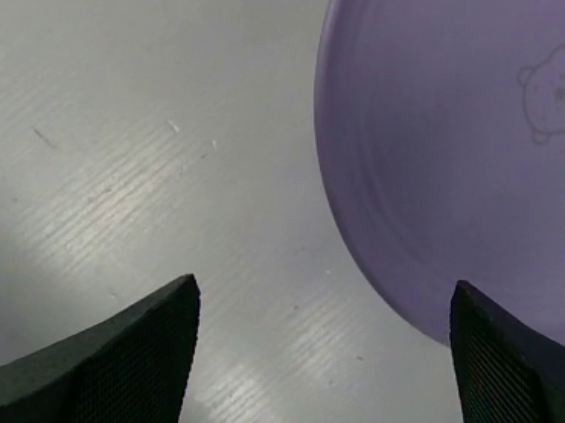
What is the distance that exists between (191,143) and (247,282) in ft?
0.28

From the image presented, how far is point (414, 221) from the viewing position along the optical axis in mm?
199

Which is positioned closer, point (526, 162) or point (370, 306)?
point (526, 162)

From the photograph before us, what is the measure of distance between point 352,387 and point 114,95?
0.22 meters

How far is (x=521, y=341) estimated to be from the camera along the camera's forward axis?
0.10 metres

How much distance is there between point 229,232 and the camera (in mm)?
346

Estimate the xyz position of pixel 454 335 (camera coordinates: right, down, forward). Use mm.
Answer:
(41, 29, 137)

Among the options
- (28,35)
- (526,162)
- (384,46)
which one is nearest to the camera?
(384,46)

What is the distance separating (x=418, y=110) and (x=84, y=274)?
0.23 meters

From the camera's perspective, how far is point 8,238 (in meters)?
0.34

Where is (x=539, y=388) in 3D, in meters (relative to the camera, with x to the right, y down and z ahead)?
(0.035, 0.024, 0.078)

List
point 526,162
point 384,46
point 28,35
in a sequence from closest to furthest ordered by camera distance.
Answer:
point 384,46
point 526,162
point 28,35

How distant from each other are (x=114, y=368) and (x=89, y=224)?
0.831 feet

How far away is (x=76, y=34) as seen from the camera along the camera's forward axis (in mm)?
333

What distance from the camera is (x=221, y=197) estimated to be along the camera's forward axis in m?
0.34

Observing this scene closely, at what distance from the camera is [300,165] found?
0.35 metres

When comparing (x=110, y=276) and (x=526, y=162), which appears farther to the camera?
(x=110, y=276)

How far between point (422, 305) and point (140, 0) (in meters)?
0.23

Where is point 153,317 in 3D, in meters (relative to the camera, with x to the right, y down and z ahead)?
(-0.025, 0.021, 0.119)

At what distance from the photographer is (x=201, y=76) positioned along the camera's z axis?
1.110 ft

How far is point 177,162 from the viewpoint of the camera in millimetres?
341

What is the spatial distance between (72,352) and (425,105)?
132 millimetres
